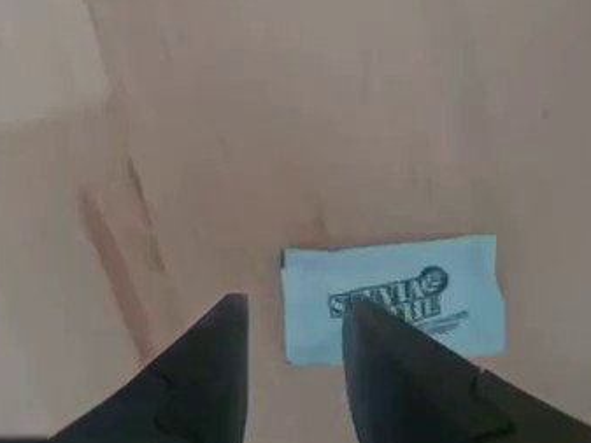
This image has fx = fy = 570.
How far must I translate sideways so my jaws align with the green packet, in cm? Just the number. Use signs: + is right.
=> +3.8
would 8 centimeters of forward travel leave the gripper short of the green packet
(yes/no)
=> no
